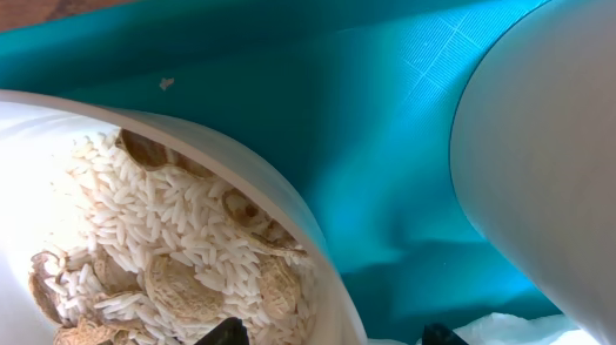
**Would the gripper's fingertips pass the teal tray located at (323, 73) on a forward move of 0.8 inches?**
No.

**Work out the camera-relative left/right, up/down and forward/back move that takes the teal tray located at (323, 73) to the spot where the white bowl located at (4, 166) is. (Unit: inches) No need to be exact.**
3 inches left, 1 inch down, 0 inches forward.

